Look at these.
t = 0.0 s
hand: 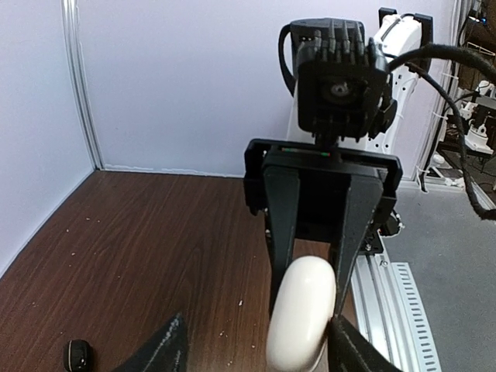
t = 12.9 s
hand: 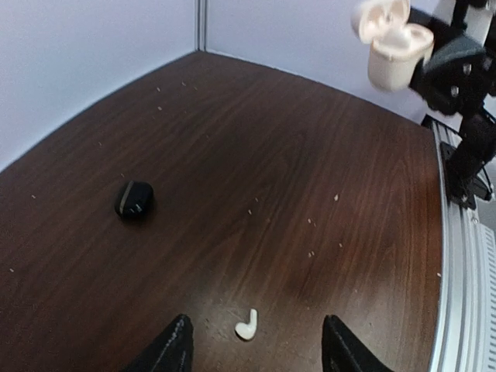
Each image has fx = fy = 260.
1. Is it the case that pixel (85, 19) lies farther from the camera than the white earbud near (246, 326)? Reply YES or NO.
YES
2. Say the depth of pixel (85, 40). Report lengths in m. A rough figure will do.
0.40 m
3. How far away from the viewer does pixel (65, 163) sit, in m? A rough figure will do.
0.35 m
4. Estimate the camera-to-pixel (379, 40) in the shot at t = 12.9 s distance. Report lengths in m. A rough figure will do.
0.11 m
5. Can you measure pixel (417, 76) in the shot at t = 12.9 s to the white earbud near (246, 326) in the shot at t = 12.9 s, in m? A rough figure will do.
0.24 m
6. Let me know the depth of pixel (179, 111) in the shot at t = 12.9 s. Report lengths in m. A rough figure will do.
0.46 m
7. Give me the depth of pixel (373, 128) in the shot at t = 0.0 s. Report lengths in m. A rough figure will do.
0.23 m
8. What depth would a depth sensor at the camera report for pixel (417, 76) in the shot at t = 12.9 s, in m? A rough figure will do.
0.12 m
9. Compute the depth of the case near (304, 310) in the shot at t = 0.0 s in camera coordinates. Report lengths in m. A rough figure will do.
0.09 m
